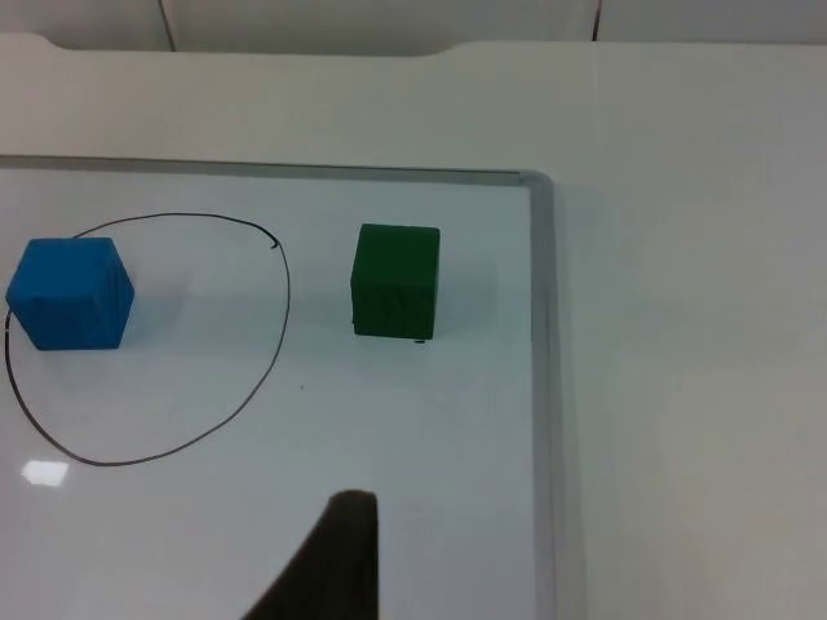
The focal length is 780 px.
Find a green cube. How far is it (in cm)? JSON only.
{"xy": [394, 277], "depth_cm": 45.1}
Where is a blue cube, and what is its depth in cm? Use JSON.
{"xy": [70, 293], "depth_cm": 44.5}
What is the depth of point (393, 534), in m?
0.401
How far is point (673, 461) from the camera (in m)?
0.426
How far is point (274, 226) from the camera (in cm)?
55.8
